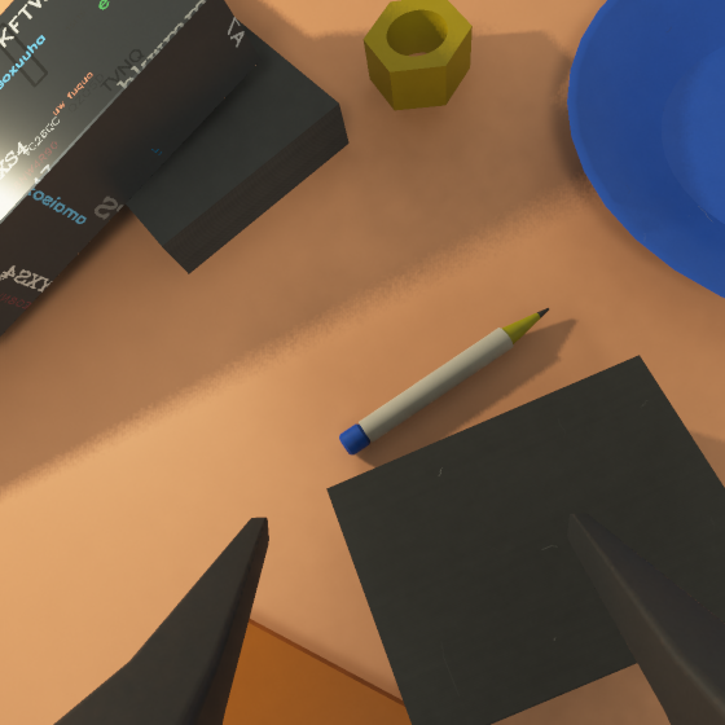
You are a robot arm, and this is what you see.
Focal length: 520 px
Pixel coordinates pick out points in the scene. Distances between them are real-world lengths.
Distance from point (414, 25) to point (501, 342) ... 15 centimeters
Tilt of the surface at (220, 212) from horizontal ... 90 degrees
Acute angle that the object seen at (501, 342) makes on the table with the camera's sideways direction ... 33 degrees
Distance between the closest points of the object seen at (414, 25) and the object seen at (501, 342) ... 10 centimeters
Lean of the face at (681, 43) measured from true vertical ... 65 degrees
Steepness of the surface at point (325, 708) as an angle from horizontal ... 0 degrees
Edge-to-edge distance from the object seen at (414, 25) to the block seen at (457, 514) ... 14 centimeters
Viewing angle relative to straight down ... 20 degrees
